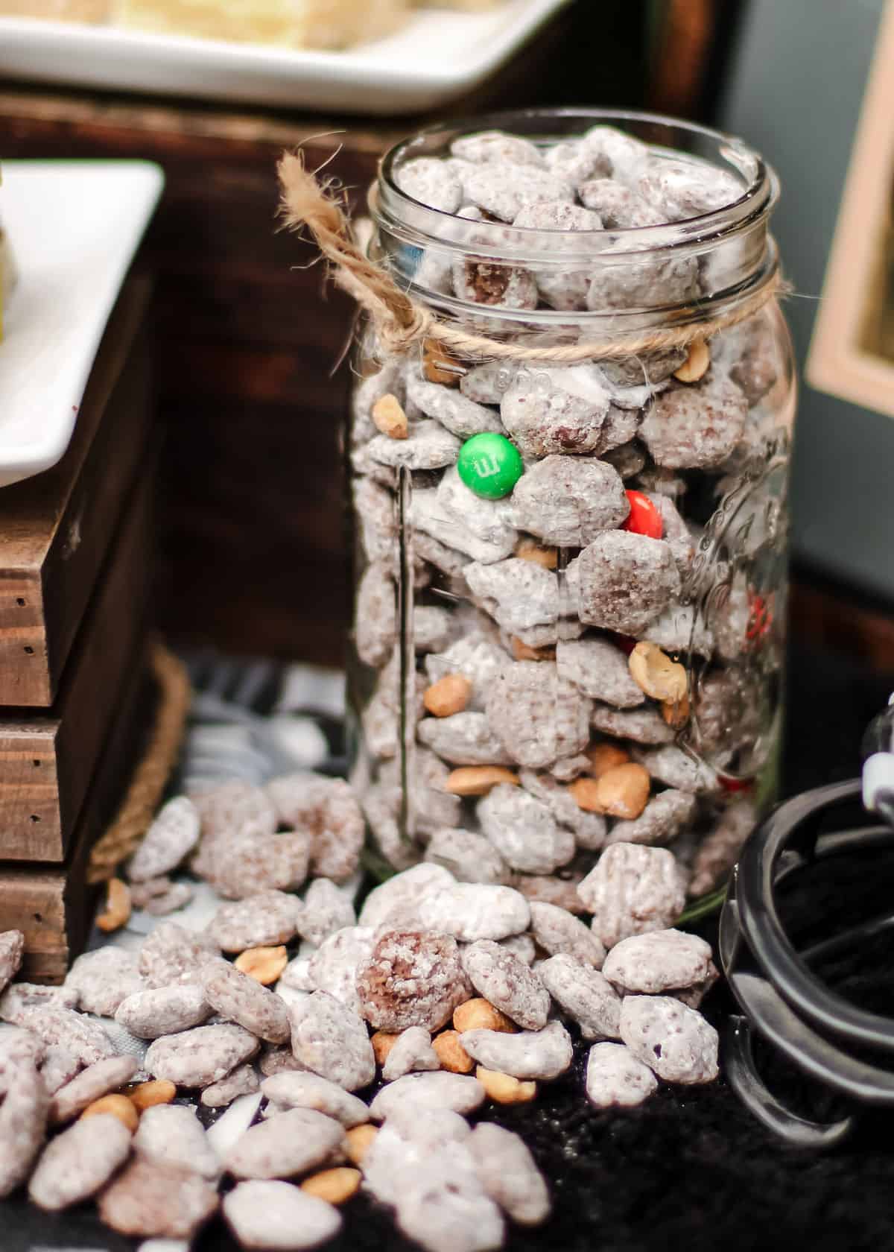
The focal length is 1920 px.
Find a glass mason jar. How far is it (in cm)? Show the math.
Position in the image: (571, 504)
Endpoints: (553, 899), (590, 110)
Apparent size = √((590 - 553)² + (899 - 110)²) = 790 px
Real size ≈ 17.4 cm
Depth = focal length · real size / apparent size = 1920 · 17.4 / 790 = 42.3 cm
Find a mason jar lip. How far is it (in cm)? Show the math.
Position in the image: (579, 242)
Endpoints: (373, 200), (775, 193)
Apparent size = √((775 - 373)² + (200 - 193)²) = 402 px
Real size ≈ 8.5 cm
Depth = focal length · real size / apparent size = 1920 · 8.5 / 402 = 40.6 cm
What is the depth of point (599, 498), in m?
0.40
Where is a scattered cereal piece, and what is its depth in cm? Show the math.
Position in the image: (156, 1200)
Endpoints: (97, 1200), (217, 1202)
Apparent size = √((217 - 97)² + (1202 - 1200)²) = 120 px
Real size ≈ 2.3 cm
Depth = focal length · real size / apparent size = 1920 · 2.3 / 120 = 36.8 cm
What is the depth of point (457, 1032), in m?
0.41
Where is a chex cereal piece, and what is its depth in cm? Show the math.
Position in the image: (570, 500)
Endpoints: (512, 498), (627, 501)
Apparent size = √((627 - 512)² + (501 - 498)²) = 115 px
Real size ≈ 2.4 cm
Depth = focal length · real size / apparent size = 1920 · 2.4 / 115 = 40.1 cm
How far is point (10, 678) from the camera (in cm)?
40.9
